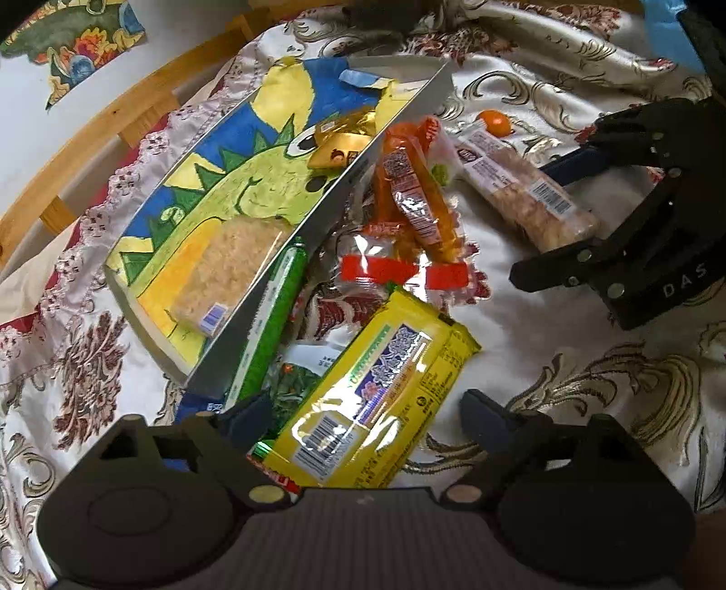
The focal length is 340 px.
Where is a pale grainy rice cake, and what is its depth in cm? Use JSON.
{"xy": [227, 268], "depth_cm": 22.5}
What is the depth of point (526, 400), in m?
0.133
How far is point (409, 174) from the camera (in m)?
0.170
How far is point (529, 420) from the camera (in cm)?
9.3
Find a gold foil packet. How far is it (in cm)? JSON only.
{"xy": [345, 141], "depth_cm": 24.1}
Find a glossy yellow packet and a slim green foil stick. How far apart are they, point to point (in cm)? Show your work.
Glossy yellow packet: pixel (369, 400), depth ≈ 13.8 cm
Slim green foil stick: pixel (270, 318), depth ≈ 18.0 cm
Gap across the image ≈ 6.4 cm
Depth gap = 18.0 - 13.8 = 4.2 cm
Total distance = √(gap across the image² + depth gap²) = √(6.4² + 4.2²) = 7.7 cm
